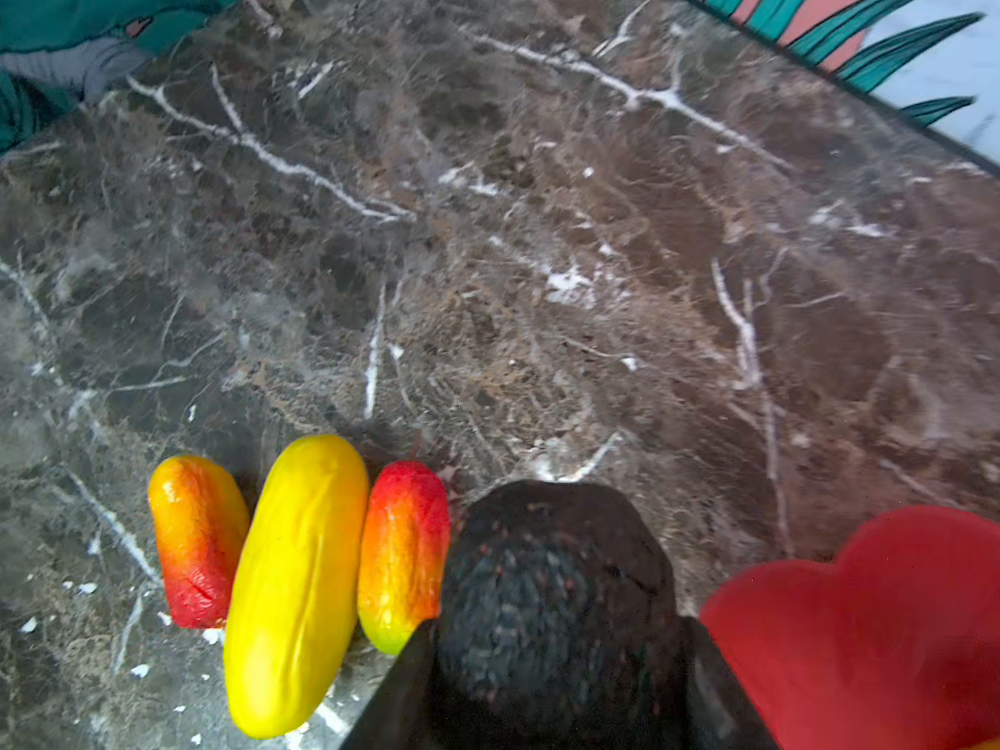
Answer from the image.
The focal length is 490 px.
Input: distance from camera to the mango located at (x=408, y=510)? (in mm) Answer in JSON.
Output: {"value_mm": 225}
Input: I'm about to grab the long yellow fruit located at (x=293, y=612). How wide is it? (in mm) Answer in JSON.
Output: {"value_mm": 49}
